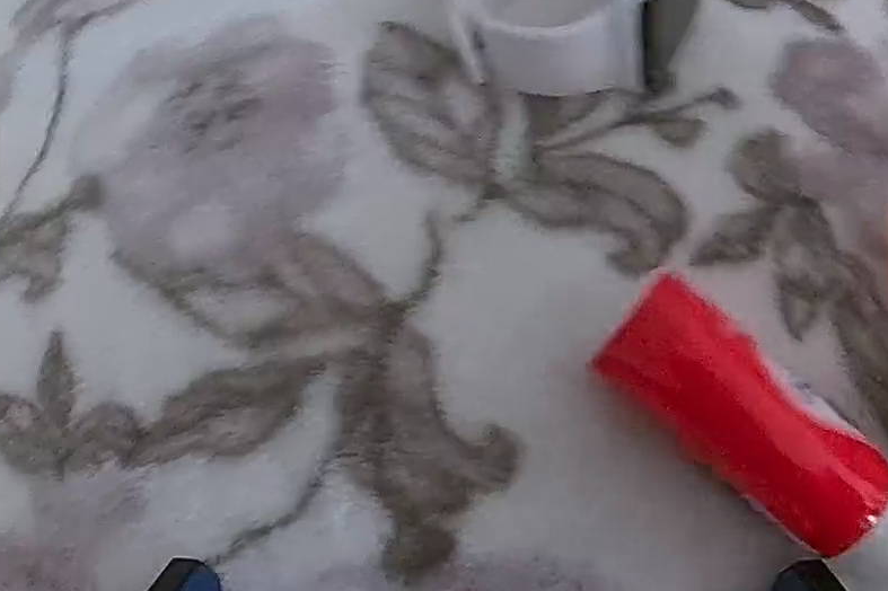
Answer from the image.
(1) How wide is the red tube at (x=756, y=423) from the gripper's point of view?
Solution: about 1.8 cm
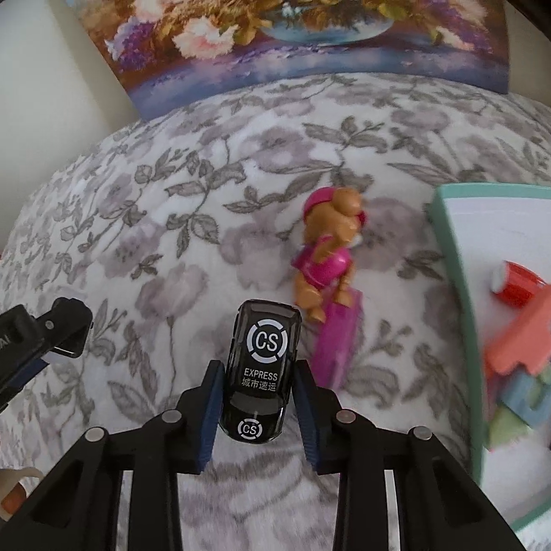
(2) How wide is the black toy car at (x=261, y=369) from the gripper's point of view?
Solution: about 2.8 cm
